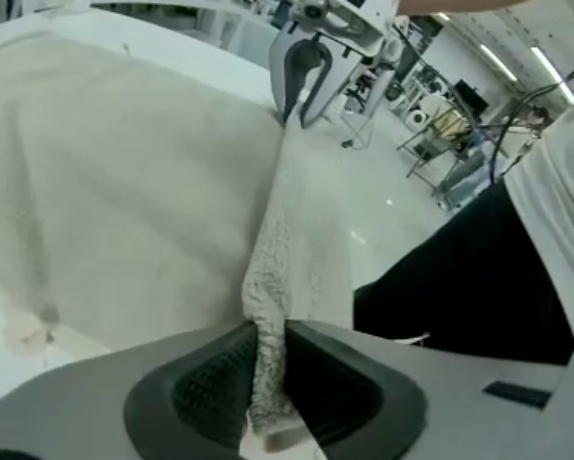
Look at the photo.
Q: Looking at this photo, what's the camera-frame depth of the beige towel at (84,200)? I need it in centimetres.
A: 12.5
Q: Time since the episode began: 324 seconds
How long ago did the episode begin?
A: The episode began 324 seconds ago.
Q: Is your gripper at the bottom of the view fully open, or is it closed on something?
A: It is closed on the edge of a piece of fabric.
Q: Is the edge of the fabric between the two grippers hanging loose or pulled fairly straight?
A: Pulled fairly straight
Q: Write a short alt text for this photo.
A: Two robot grippers hold the edge of a beige towel beside a white table in a workshop-like room.
